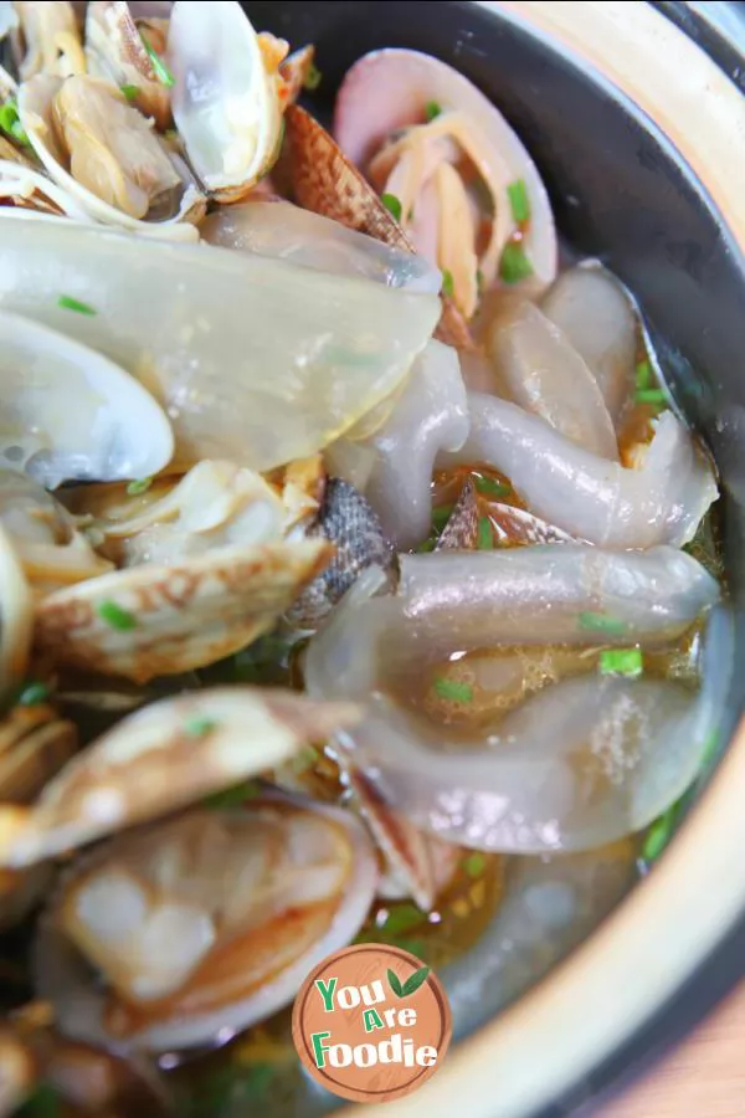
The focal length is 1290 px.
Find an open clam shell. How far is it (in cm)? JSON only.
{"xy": [203, 923], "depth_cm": 13.5}
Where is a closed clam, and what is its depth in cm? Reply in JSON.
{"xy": [176, 610], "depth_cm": 14.2}
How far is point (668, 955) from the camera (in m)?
0.134
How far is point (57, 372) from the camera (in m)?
0.164
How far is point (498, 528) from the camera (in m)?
0.189
